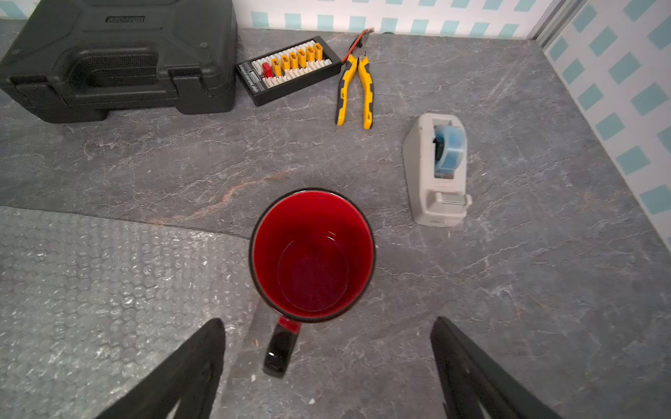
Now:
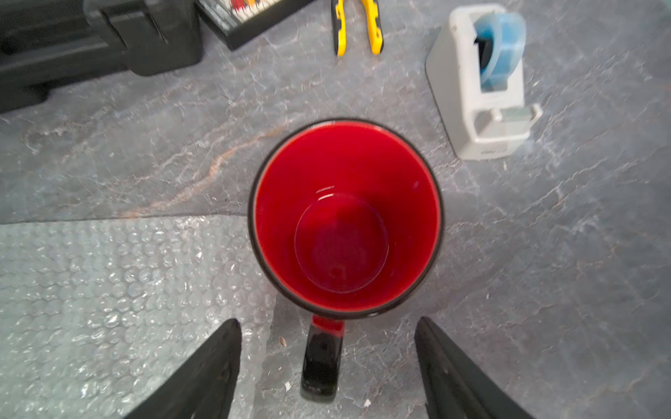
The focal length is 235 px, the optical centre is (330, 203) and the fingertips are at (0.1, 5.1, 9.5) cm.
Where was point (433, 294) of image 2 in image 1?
[377, 325]
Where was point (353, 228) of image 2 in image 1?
[323, 263]
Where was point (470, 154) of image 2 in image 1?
[422, 221]
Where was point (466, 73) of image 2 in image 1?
[425, 161]
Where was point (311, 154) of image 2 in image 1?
[300, 208]
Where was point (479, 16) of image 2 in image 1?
[438, 123]
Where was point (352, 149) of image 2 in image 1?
[327, 211]
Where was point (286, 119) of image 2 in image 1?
[289, 168]
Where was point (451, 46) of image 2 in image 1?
[417, 140]
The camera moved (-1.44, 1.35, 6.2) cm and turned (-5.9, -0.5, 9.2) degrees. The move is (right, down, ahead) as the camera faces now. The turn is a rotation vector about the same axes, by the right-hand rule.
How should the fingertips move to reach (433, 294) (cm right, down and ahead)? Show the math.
In image 1: (377, 325)
Lens distortion: small
With the camera's turn undone = (377, 325) rotated by (5.9, 0.5, -9.2) degrees = (393, 287)
Shift in x = 393 - 433 = -40 px
Pixels from centre = 393 - 330 = 63 px
Depth = (focal length * move right - pixels from centre * move ahead) / shift = (235 * (-1.44) - 63 * 6.2) / (-40) = (-338.4 - 390.6) / (-40) = -729 / (-40) = 18.2 cm
Right of the camera ~ 8.1 cm
Down from the camera ~ 6.6 cm
From the fingertips = (right, down, depth) - fingertips = (8.1, 6.6, 18.2) - (0.1, 5.1, 9.5) = (8.0, 1.5, 8.7) cm
Is that point where the fingertips would close? no
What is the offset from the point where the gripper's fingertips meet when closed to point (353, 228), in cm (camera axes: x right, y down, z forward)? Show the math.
In image 1: (323, 263)
Lens distortion: small
With the camera's turn undone = (323, 263) rotated by (5.9, 0.5, -9.2) degrees = (333, 238)
Shift in x = 333 - 353 = -20 px
Pixels from centre = 333 - 330 = 3 px
Depth = (focal length * move right - pixels from centre * move ahead) / shift = (235 * (-1.44) - 3 * 6.2) / (-20) = (-338.4 - 18.6) / (-20) = -357 / (-20) = 17.9 cm
Right of the camera = (x - centre x) * depth / focal length = (353 - 330) * 17.9 / 235 = 1.8 cm
Down from the camera = (y - centre y) * depth / focal length = (228 - 203) * 17.9 / 235 = 1.9 cm
From the fingertips = (right, down, depth) - fingertips = (1.8, 1.9, 17.9) - (0.1, 5.1, 9.5) = (1.7, -3.2, 8.4) cm
Is that point where the fingertips would close? no
